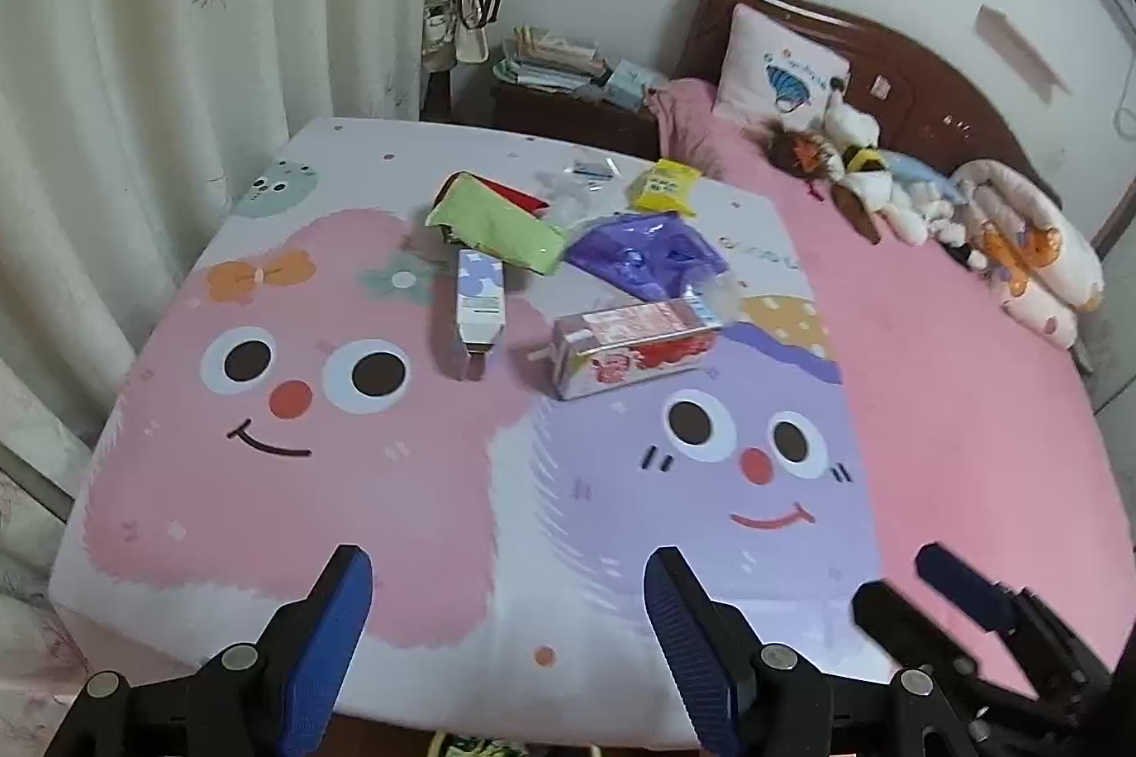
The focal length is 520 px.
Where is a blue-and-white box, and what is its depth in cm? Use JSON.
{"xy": [479, 291], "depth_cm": 40.2}
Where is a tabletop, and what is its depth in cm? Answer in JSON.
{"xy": [337, 526], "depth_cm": 33.3}
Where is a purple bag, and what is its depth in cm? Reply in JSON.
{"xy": [643, 249], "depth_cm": 45.2}
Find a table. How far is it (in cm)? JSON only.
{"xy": [593, 700], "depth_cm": 29.6}
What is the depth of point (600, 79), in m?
1.134
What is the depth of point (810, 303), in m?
0.522
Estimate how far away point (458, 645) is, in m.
0.305
